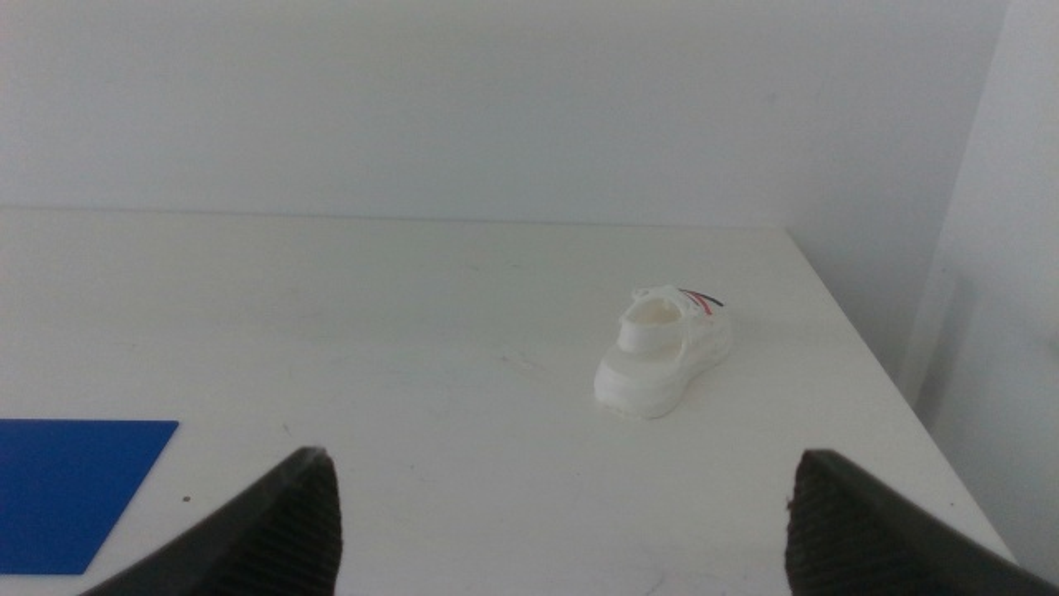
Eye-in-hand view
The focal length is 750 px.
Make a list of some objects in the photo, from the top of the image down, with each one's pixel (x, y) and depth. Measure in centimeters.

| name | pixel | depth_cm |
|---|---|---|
| white shoe | [669, 335] | 42.4 |
| blue mat | [65, 485] | 34.4 |

